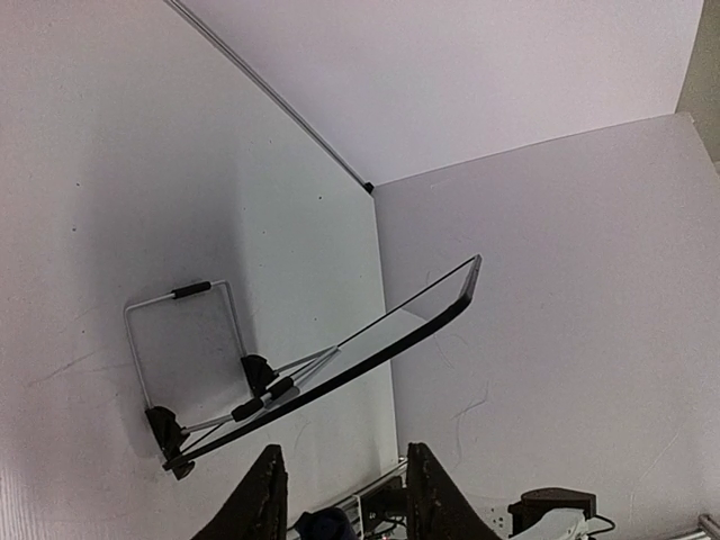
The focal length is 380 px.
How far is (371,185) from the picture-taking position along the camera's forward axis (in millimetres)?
1111

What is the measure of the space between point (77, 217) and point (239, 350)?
249 millimetres

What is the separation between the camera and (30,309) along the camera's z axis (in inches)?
8.99

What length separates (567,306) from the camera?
798mm

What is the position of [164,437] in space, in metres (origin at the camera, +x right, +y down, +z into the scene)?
(-0.170, 0.159, 0.299)

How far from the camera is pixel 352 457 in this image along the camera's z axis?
63.8 centimetres

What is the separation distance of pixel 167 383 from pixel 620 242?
0.960 m

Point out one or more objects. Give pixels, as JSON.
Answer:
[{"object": "whiteboard", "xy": [433, 315]}, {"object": "cap", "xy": [324, 525]}]

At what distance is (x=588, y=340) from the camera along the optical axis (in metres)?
0.756

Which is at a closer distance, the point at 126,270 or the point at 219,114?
the point at 126,270

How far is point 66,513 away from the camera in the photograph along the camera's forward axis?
0.659ft

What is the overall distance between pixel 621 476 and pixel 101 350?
99.9 cm

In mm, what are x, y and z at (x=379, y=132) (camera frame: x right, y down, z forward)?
(70, -312, 877)

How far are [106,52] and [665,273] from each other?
112.6cm

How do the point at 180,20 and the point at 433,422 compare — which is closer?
the point at 180,20

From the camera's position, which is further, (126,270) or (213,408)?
(213,408)

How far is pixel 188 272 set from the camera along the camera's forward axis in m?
0.403

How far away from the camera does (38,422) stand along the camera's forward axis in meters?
0.210
